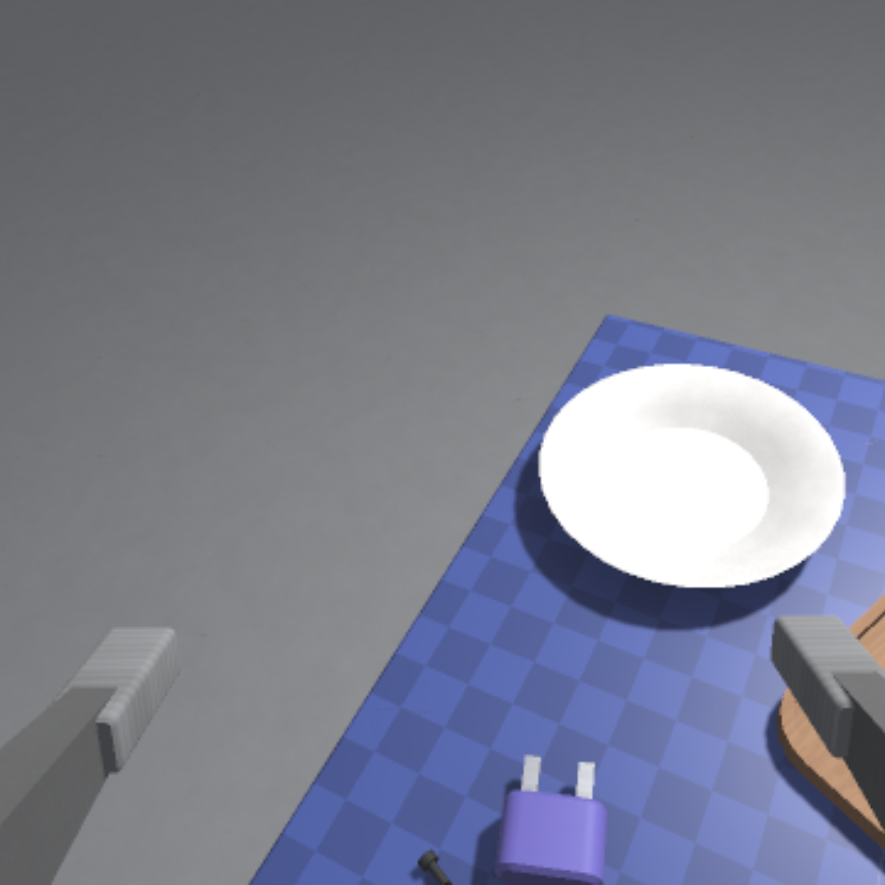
### Is the bolt at (x=433, y=866) left or right of the robot hand?
Left.

### What lateral offset separates the plate at (x=692, y=475) from the gripper's fingertips (millimetres)? Roughly is fine.
119 mm to the right.

### How far left/right must the TCP travel to sit in line with the charger at (x=551, y=832) (millimetres)? Roughly is fine.
29 mm to the right.

### Is the spot at (x=574, y=873) on the gripper's right or left side?
Right.

### With depth held fixed, what translation aligns the gripper with the spot at (x=470, y=741) (millimetres)? Roughly is fine.
2 mm to the left; 156 mm down.

### What forward distance along the gripper's pointing direction separates the fingertips from the bolt at (x=433, y=866) (millimetres)? Roughly is fine.
Roughly 138 mm.

### How much higher or lower than the tool line is the bolt at (x=433, y=866), as seen by the wrist camera (millimetres)? Roughly is fine.
178 mm down.

